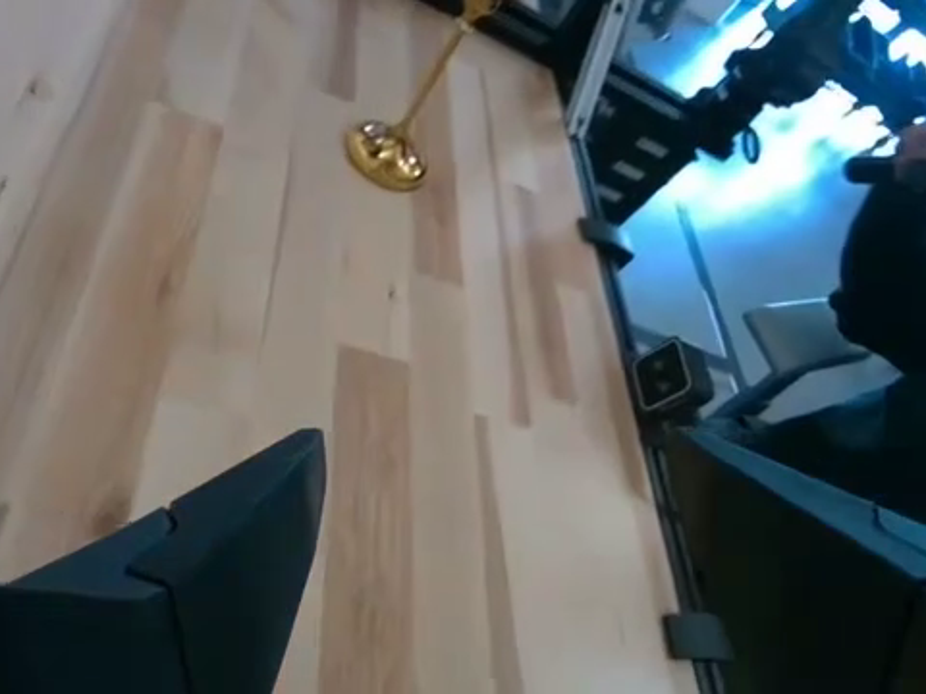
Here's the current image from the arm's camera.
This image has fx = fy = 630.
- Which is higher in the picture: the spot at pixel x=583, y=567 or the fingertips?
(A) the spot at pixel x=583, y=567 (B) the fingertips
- B
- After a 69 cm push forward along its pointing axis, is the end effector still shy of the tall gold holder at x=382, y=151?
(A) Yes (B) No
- B
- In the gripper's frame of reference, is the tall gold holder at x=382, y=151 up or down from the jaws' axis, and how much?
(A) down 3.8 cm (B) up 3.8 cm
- B
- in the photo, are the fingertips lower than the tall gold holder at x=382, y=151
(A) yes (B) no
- A
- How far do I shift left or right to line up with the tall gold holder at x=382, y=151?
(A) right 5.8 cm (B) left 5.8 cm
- B
